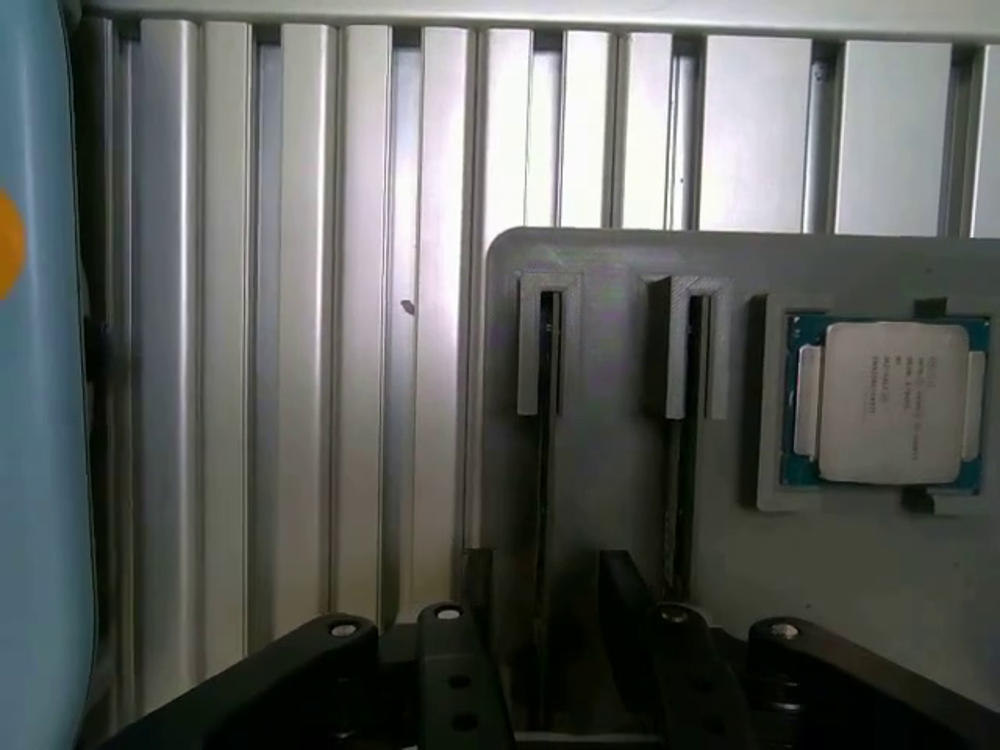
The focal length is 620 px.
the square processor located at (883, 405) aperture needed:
0.052 meters
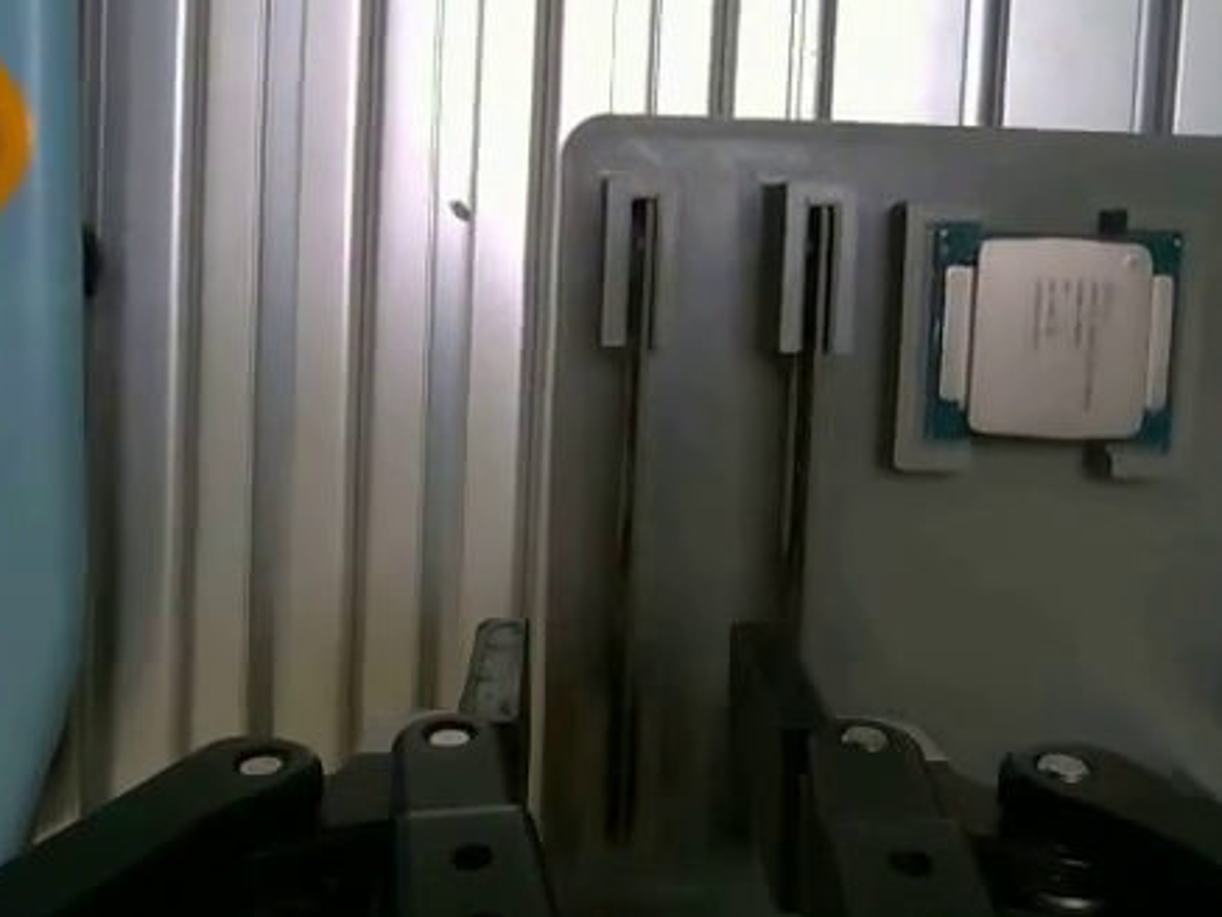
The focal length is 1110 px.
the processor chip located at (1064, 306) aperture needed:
0.038 meters
